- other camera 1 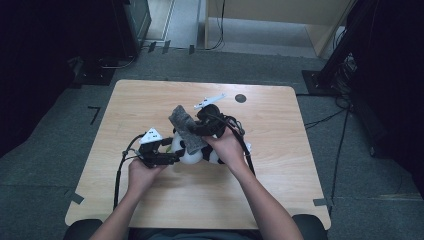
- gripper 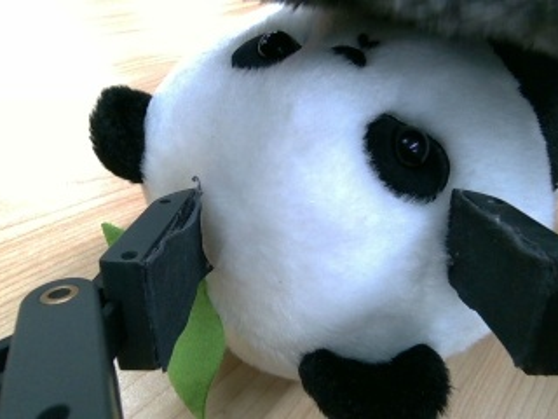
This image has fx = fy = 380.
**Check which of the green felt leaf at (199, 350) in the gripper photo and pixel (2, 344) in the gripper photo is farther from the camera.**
green felt leaf at (199, 350) in the gripper photo

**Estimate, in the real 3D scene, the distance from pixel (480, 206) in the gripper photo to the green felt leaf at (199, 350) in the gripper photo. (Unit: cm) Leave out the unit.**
9.4

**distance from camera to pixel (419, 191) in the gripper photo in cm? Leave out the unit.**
10.2

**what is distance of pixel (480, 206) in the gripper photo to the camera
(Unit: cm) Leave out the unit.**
8.0

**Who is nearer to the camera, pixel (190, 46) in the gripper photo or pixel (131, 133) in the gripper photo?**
pixel (131, 133) in the gripper photo

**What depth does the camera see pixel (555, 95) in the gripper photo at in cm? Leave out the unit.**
10.0

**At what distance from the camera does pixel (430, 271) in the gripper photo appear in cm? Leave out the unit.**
9.9

